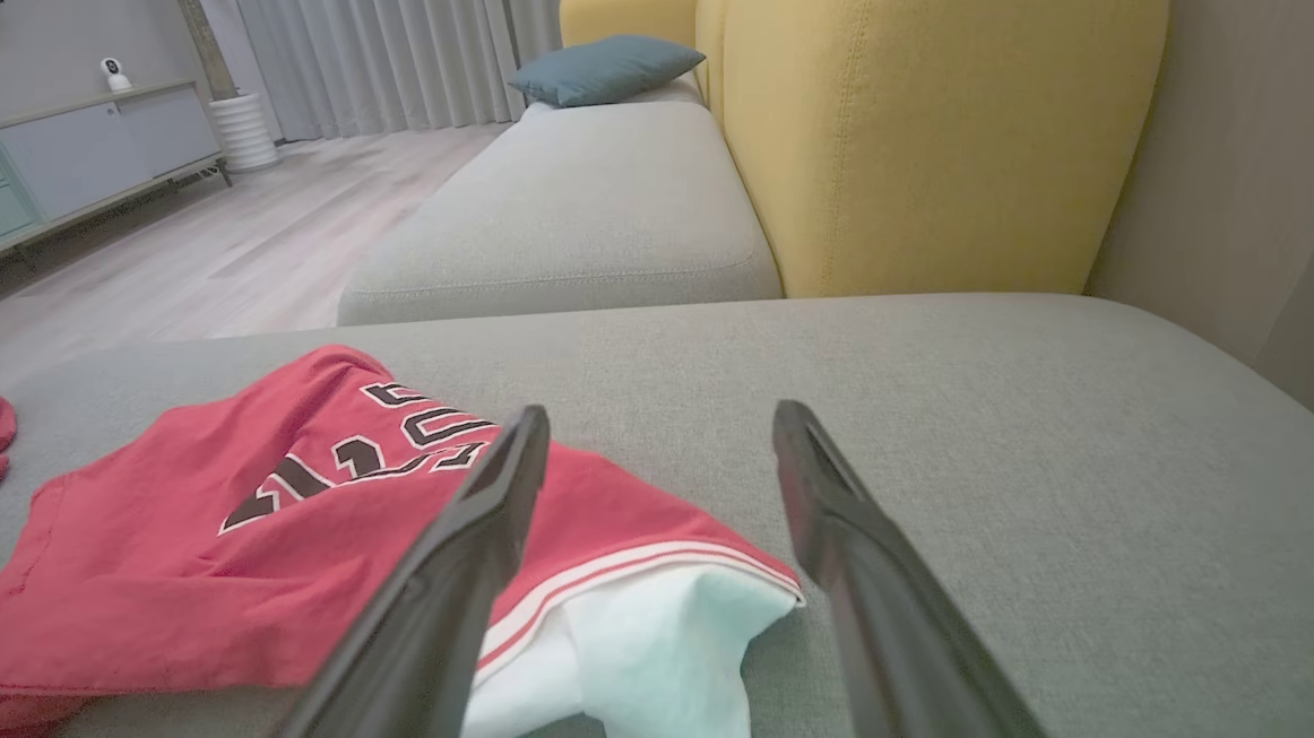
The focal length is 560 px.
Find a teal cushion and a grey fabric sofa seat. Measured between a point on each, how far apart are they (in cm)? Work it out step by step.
Teal cushion: at (598, 72), depth ≈ 158.1 cm
Grey fabric sofa seat: at (1121, 493), depth ≈ 27.6 cm
Offset in the image plane ≈ 100.6 cm
Depth offset = 158.1 − 27.6 = 130.5 cm
Distance = √(offset in the image plane² + depth offset²) = √(100.6² + 130.5²) = 164.8 cm
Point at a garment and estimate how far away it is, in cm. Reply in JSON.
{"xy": [206, 553], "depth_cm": 25.3}
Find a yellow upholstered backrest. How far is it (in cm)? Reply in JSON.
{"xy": [930, 75], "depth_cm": 47.3}
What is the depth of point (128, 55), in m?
2.541
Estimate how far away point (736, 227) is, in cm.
72.3
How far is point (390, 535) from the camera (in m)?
0.243
